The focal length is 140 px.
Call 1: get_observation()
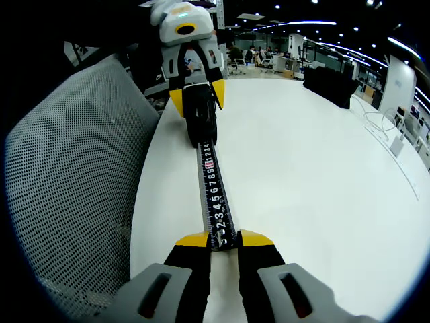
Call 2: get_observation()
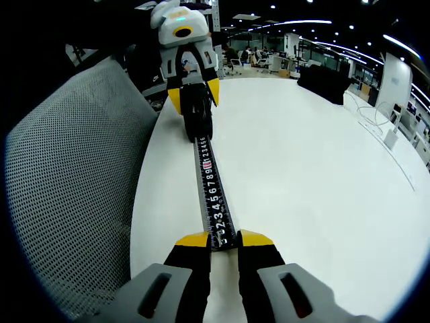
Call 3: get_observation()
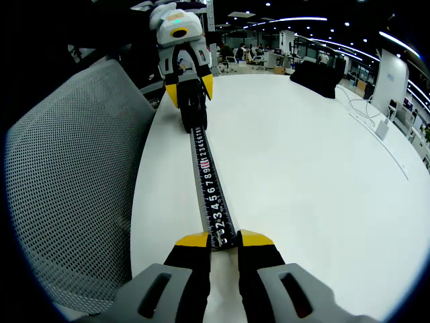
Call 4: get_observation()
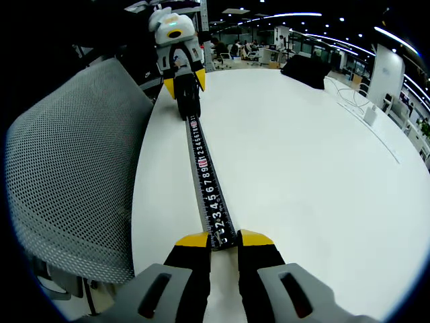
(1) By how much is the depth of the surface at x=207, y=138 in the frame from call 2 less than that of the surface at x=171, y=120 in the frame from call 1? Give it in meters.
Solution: 0.082 meters.
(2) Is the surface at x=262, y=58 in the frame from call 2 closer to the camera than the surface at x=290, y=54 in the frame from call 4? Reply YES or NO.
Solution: NO.
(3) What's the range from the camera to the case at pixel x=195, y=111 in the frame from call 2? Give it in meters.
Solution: Roughly 0.201 meters.
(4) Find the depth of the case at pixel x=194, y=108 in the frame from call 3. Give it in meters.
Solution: Roughly 0.221 meters.
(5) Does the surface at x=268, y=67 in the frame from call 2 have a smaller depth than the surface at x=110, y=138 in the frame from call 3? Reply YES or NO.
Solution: NO.
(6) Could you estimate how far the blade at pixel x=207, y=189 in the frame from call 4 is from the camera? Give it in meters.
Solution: Roughly 0.153 meters.
